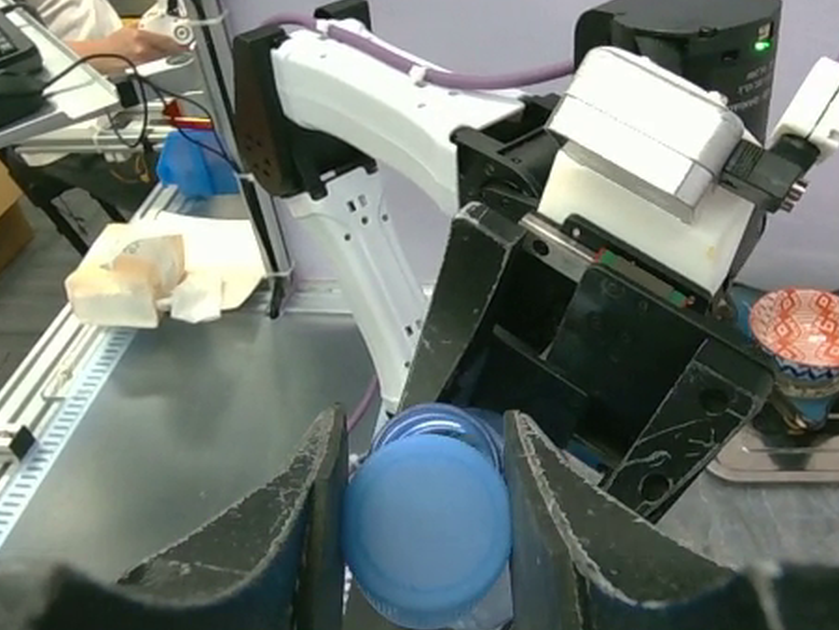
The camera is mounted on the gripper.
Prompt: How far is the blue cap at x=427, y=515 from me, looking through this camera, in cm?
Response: 10.5cm.

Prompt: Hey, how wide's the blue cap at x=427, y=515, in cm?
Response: 2.0cm.

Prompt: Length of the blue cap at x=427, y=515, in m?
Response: 0.030m.

